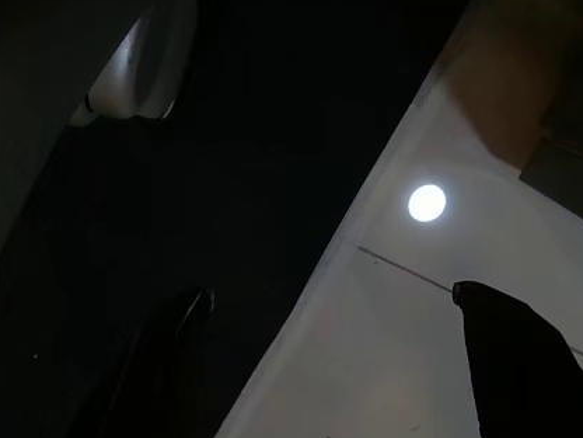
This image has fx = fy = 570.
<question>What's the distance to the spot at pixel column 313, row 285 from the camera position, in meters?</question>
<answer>0.686 m</answer>
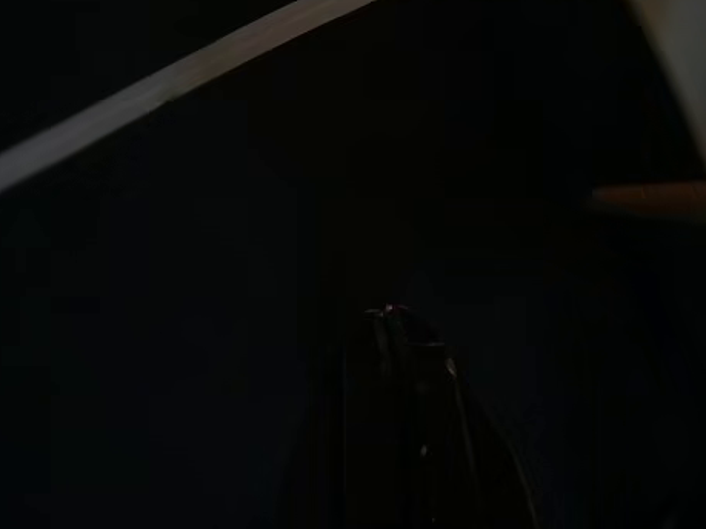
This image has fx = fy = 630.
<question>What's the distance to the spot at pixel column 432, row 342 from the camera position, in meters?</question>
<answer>0.088 m</answer>
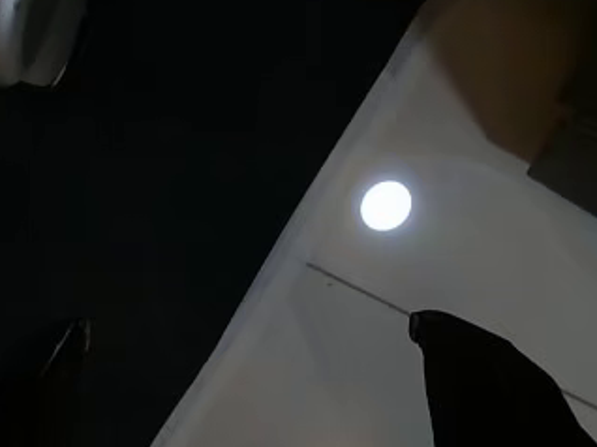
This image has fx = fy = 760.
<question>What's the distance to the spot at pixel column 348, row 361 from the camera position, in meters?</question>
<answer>0.714 m</answer>
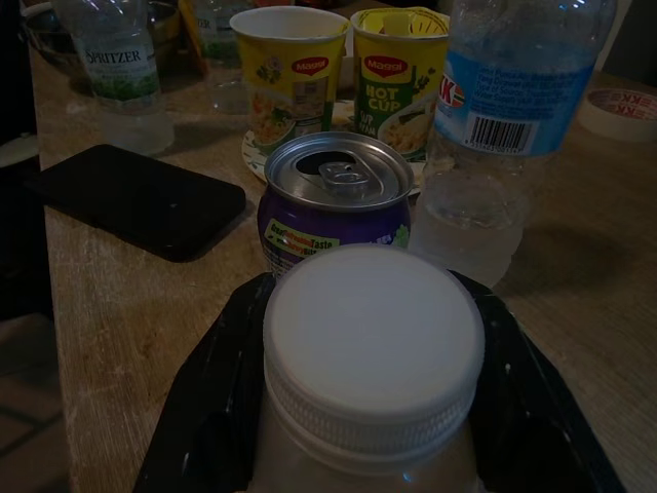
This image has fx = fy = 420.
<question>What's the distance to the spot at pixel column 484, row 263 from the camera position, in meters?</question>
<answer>0.231 m</answer>
